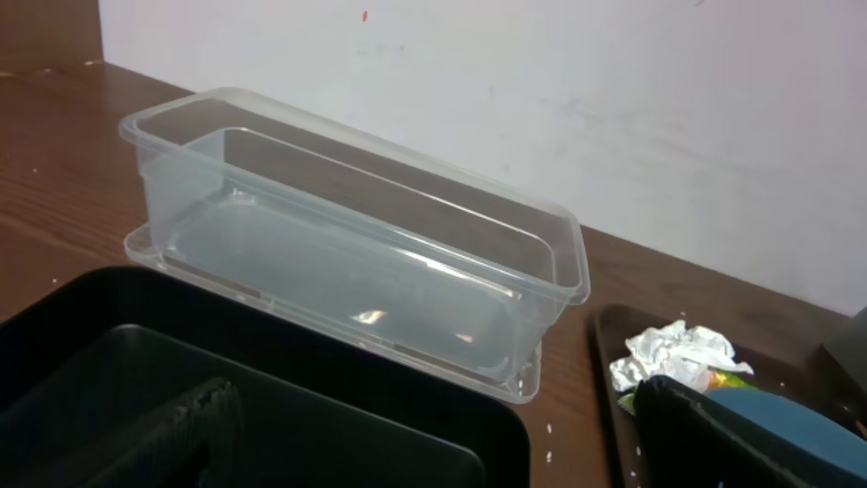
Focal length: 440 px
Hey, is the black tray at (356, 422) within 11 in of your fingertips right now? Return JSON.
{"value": true}
